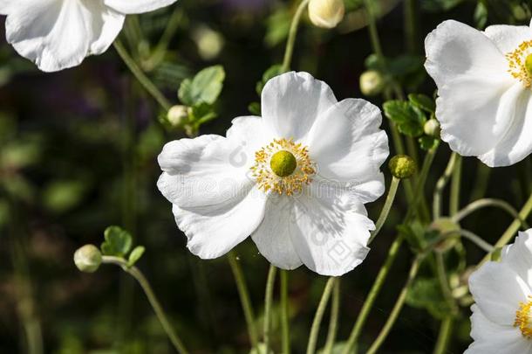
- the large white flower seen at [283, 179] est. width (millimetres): 69
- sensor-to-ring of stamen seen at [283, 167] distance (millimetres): 424
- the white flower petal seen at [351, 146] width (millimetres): 32
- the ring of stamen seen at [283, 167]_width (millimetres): 20
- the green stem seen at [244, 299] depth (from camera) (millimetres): 458
